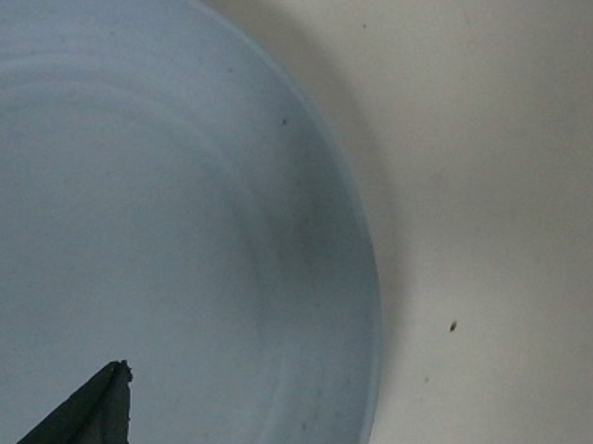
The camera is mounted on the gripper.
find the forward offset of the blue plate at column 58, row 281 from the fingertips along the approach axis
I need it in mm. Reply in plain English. The remaining forward travel before the fingers are even with the blue plate at column 58, row 281 is 91 mm.
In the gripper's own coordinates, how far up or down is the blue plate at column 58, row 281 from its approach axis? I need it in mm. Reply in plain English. The up/down move of the end effector in its own frame that lines it up with the blue plate at column 58, row 281 is 48 mm down.
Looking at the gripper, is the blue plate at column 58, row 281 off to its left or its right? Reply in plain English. With the gripper as reference, the blue plate at column 58, row 281 sits to the left.
